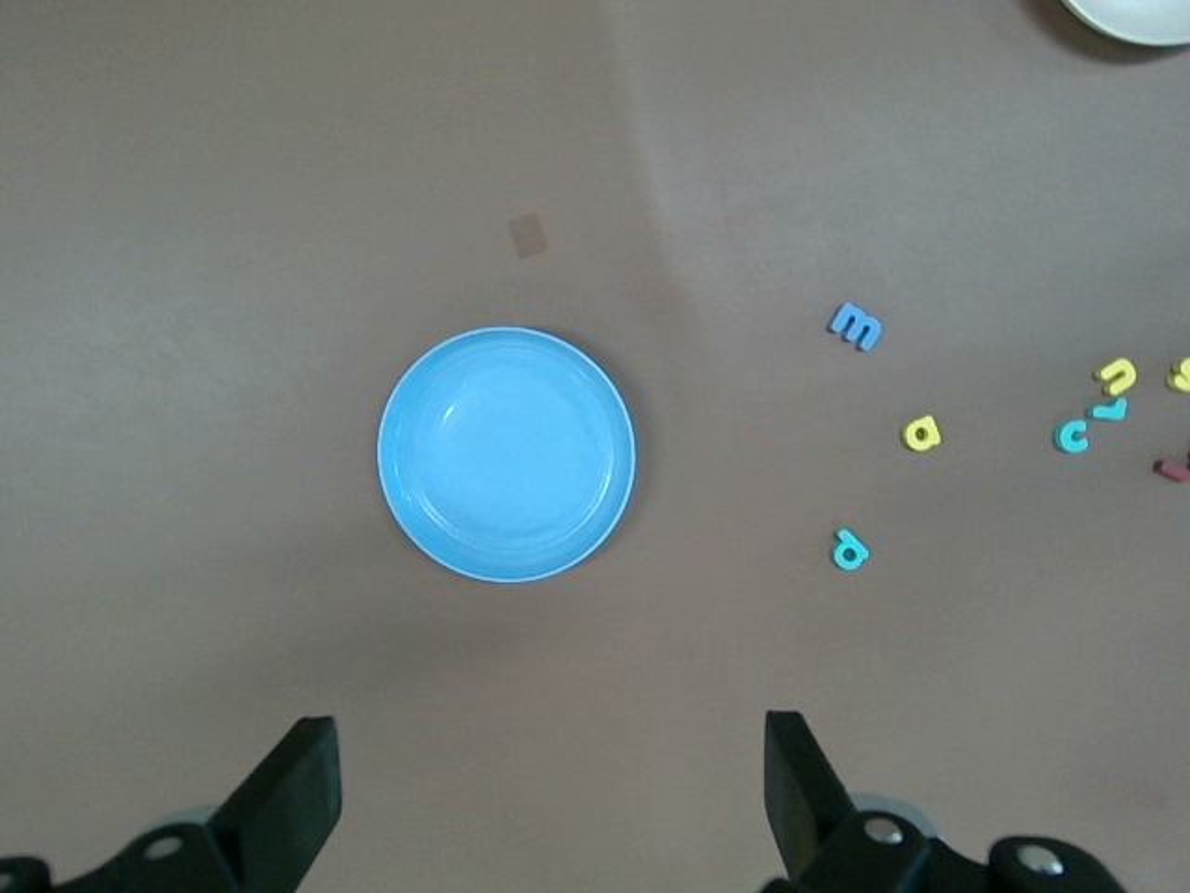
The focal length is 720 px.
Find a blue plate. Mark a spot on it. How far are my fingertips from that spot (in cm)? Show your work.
Where the fingertips would meet: pixel (555, 727), depth ≈ 16.4 cm
Blue plate: pixel (506, 451), depth ≈ 57.4 cm
Forward = object depth − fingertip depth = 57.4 − 16.4 = 41.0 cm
Right of the fingertips ≈ -6.4 cm
Down from the fingertips ≈ -6.5 cm
Distance = √(forward² + right² + down²) = √(41.0² + (-6.4)² + (-6.5)²) = 42.0 cm
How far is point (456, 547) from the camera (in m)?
0.58
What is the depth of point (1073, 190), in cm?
54.5
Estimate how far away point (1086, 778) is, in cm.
61.3
